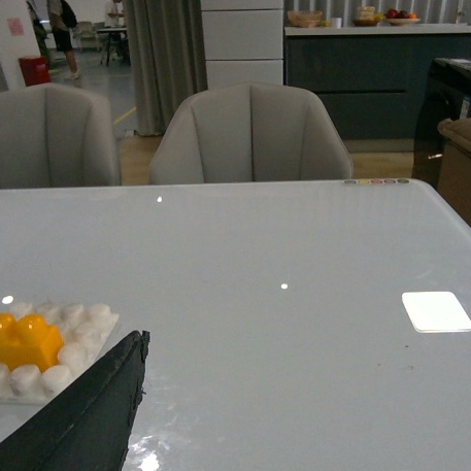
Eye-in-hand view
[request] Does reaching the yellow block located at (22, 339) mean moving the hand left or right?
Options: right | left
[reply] left
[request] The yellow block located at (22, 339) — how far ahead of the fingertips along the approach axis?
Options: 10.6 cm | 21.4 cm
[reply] 21.4 cm
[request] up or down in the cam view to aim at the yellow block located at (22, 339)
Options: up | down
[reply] down
